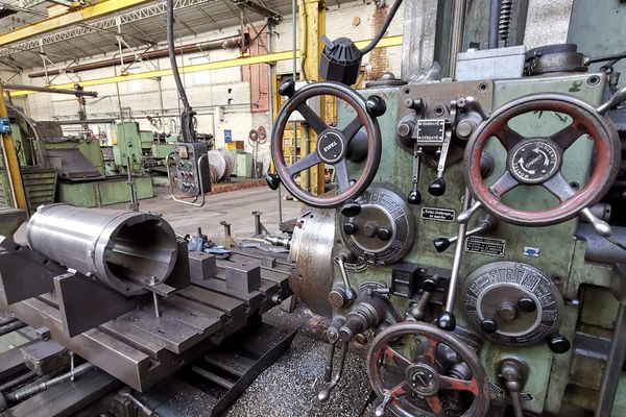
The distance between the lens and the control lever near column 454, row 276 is 872 mm.
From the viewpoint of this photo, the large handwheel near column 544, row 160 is 782 mm away.
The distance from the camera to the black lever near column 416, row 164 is 958 mm.
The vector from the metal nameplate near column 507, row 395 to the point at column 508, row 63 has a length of 816 mm.
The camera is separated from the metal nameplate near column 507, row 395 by 997 mm.
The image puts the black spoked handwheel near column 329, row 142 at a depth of 987 mm.
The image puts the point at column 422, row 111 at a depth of 938 mm.
